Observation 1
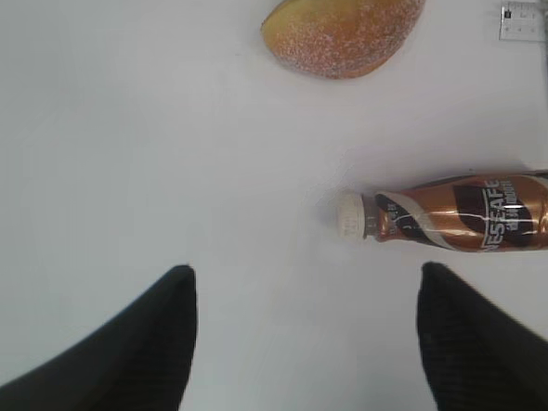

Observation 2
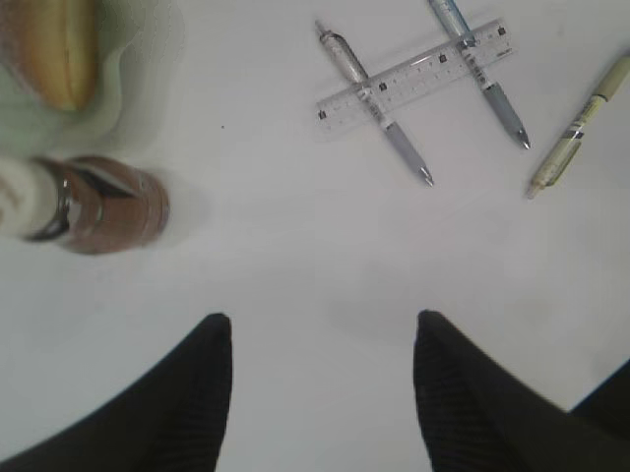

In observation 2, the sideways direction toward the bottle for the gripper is left.
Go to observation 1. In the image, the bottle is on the right.
